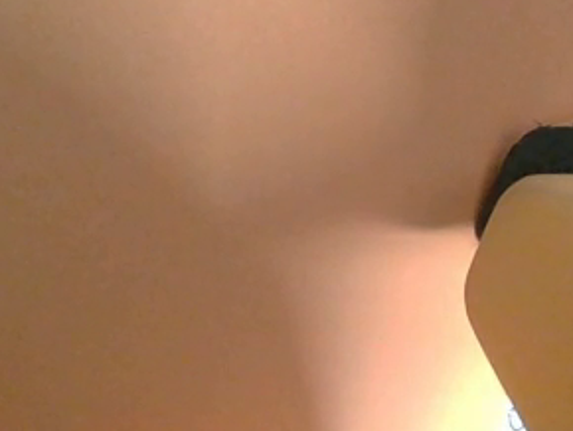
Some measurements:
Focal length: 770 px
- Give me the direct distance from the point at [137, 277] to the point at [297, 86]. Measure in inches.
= 0.8
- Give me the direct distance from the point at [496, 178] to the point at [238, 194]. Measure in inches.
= 1.4
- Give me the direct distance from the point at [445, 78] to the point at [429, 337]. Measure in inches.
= 1.2
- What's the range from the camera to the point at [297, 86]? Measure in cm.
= 6.8
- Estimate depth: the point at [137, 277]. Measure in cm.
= 6.4
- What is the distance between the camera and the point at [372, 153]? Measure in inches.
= 3.0
